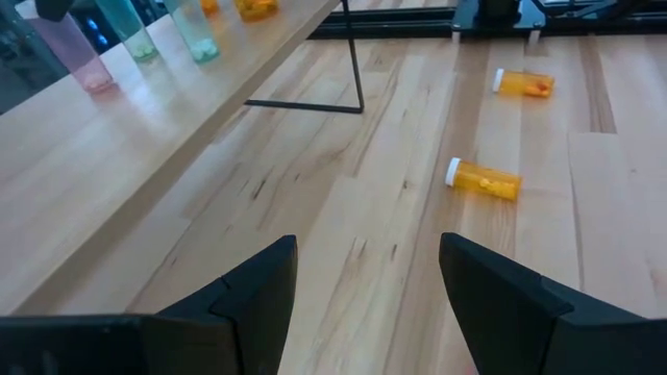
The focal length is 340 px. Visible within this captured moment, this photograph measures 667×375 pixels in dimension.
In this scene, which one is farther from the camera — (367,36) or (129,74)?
(367,36)

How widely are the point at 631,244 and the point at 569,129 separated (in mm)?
142

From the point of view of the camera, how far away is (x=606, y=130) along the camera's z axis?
0.342 m

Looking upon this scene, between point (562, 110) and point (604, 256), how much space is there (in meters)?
0.189

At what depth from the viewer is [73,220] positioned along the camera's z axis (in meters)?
0.164

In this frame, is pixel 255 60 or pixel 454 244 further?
pixel 255 60

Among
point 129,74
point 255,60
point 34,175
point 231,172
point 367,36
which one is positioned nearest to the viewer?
point 34,175

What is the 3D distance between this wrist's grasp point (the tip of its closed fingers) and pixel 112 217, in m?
0.130

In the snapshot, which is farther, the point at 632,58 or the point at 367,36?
the point at 367,36

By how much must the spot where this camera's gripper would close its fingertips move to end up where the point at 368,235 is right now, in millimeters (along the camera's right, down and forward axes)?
(18, 22, 196)

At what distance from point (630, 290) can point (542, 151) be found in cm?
14.9

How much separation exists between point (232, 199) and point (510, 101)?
0.342m

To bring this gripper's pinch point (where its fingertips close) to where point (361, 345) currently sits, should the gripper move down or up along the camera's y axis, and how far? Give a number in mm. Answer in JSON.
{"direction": "down", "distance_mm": 92}

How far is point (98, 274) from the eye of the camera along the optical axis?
0.330 metres

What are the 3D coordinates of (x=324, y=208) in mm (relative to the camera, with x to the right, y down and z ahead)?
(-12, 18, 337)

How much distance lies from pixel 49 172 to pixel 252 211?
0.582 ft

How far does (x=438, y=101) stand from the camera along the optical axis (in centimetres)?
42.3

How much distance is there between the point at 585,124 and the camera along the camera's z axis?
0.352 metres

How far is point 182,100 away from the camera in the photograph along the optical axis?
9.04 inches

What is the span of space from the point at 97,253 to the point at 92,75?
16.8cm

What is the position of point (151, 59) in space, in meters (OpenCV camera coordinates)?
(-0.162, -0.115, 0.293)

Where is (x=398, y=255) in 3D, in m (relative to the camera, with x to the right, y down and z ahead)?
(0.052, 0.055, 0.287)

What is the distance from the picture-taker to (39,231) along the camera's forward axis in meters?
0.162

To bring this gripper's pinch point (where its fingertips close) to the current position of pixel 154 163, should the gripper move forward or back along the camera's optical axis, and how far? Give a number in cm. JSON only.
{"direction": "forward", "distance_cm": 7.6}

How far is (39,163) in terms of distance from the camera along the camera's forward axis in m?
0.206

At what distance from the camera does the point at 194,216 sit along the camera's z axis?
0.361 meters

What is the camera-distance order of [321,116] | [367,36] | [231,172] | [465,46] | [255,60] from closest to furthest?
[255,60] < [231,172] < [321,116] < [465,46] < [367,36]
